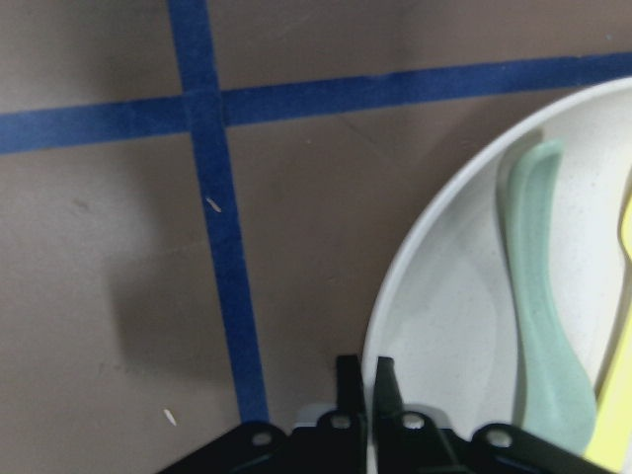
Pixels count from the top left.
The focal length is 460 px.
(1) What's the distance from my viewpoint to the spot at pixel (295,363)?
[A] 10.1 cm
[B] 16.5 cm
Solution: [B] 16.5 cm
(2) Given the spot at pixel (300,98) and the spot at pixel (398,269), return the one closer to the camera.
[A] the spot at pixel (300,98)
[B] the spot at pixel (398,269)
Solution: [A] the spot at pixel (300,98)
(3) Given the spot at pixel (333,149) and the spot at pixel (460,322), return the one farther from the camera.
[A] the spot at pixel (460,322)
[B] the spot at pixel (333,149)
Solution: [A] the spot at pixel (460,322)
